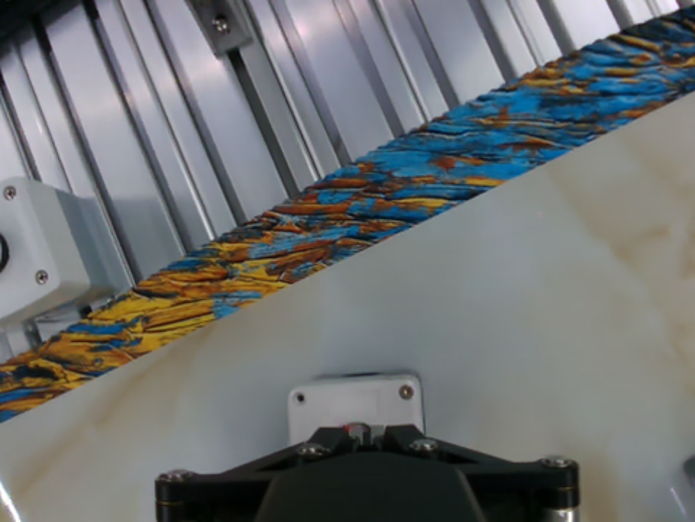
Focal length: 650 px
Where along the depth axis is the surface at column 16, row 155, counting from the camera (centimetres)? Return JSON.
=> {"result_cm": 46.7}
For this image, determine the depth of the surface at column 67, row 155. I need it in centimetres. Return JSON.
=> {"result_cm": 46.3}
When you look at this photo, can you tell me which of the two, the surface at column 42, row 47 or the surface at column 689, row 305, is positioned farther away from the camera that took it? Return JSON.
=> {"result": "surface at column 42, row 47"}
